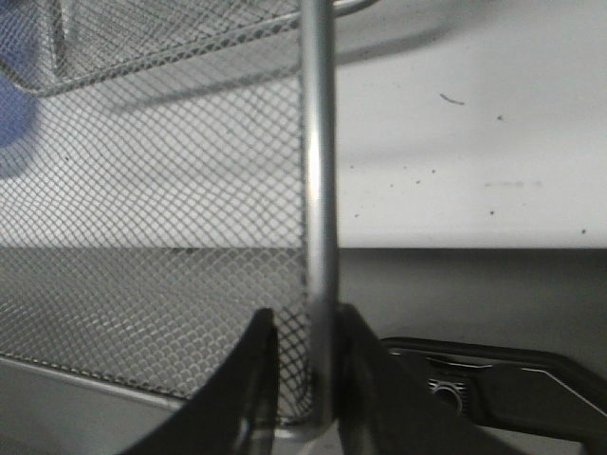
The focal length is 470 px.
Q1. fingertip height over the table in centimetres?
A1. Approximately 9.9 centimetres.

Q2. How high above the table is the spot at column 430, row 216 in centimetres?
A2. Approximately 0.0 centimetres.

